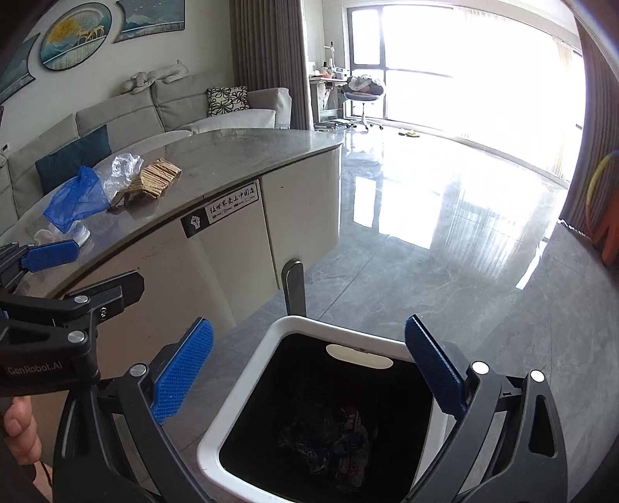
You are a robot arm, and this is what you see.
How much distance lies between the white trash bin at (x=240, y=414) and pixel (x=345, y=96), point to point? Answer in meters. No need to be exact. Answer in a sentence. The distance of the white trash bin at (x=240, y=414) from pixel (x=345, y=96) is about 3.35 m.
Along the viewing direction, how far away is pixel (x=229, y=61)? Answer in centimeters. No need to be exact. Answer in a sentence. Looking through the camera, pixel (x=229, y=61) is about 186 cm away.
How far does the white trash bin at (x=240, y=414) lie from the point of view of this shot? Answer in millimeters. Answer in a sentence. The depth of the white trash bin at (x=240, y=414) is 179 mm.
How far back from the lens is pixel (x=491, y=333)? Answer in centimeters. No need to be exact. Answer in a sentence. From where the picture was taken, pixel (x=491, y=333) is about 48 cm away.
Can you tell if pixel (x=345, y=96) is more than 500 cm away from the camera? no
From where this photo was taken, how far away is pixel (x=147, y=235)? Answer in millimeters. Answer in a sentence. The range from the camera to pixel (x=147, y=235) is 210 mm.
